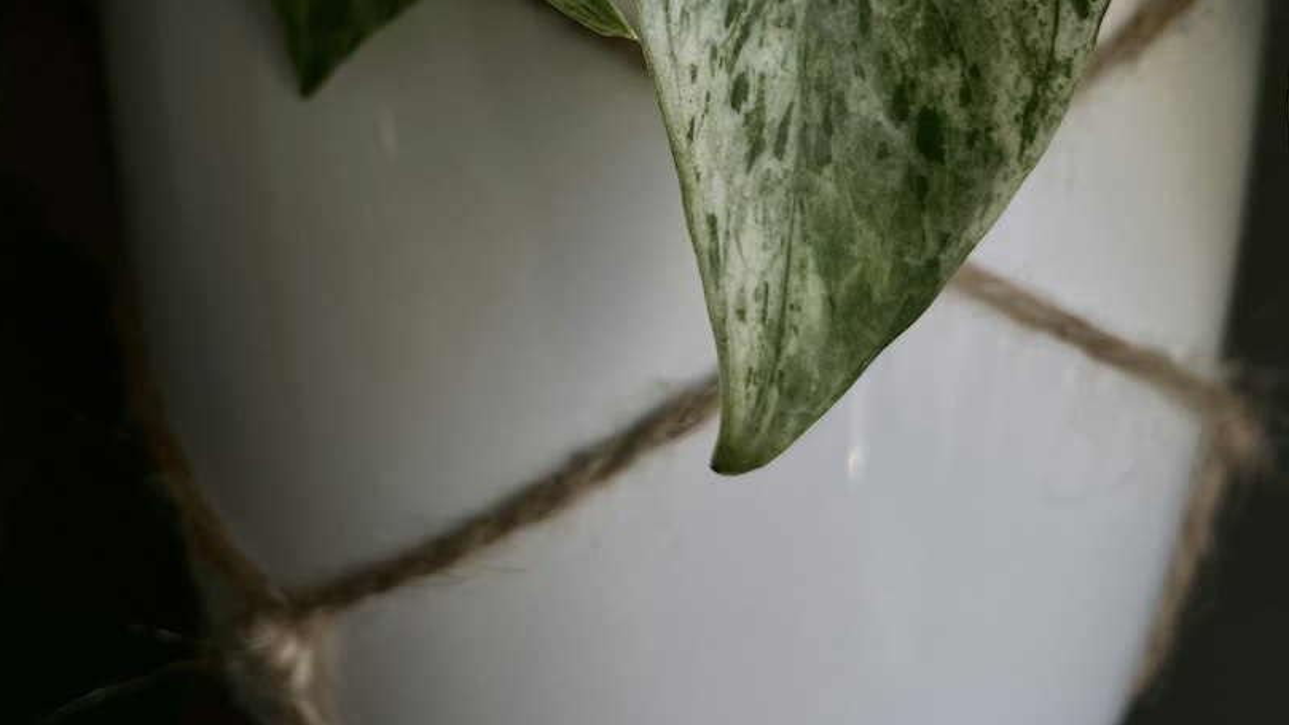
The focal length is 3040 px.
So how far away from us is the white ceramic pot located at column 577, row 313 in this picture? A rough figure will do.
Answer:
0.38 meters
